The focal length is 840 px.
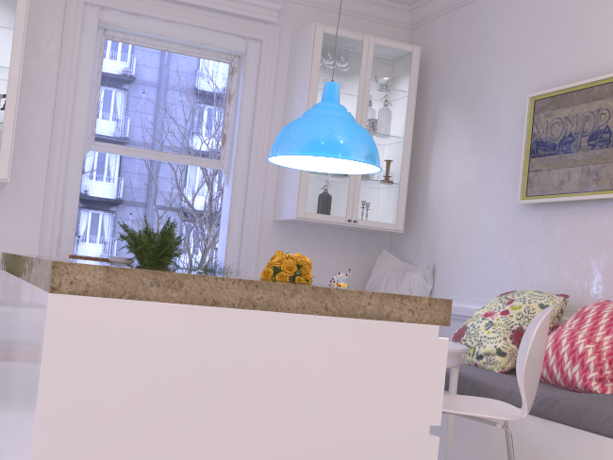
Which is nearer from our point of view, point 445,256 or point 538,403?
point 538,403

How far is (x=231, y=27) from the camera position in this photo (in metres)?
5.75

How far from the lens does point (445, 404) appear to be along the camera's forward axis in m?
3.13

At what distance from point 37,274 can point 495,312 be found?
11.1 ft

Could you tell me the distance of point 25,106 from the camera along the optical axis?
5204mm

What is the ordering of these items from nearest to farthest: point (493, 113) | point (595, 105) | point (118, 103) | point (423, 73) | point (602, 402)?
1. point (602, 402)
2. point (595, 105)
3. point (493, 113)
4. point (118, 103)
5. point (423, 73)

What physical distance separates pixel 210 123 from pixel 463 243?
6.32 feet

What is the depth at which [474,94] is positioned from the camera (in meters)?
5.44

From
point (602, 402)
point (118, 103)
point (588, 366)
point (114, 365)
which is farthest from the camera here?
point (118, 103)

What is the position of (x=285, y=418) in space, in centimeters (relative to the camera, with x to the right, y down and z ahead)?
(-3, 29, 128)

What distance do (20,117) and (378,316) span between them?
4368mm

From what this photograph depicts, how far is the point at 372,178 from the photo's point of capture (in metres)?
5.73

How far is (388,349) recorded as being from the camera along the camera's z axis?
1354mm

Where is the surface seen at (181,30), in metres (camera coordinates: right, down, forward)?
(-0.84, -1.34, 5.65)

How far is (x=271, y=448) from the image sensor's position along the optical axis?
4.17 ft

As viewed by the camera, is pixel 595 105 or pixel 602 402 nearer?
pixel 602 402

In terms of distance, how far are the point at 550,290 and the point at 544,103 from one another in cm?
104

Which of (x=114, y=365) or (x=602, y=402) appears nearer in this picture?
(x=114, y=365)

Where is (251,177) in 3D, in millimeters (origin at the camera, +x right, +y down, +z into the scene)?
(-383, -362, 5796)

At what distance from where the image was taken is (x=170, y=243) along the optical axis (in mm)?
4964

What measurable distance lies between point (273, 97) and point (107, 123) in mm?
1155

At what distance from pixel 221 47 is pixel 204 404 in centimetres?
479

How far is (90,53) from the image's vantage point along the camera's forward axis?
5.40 metres
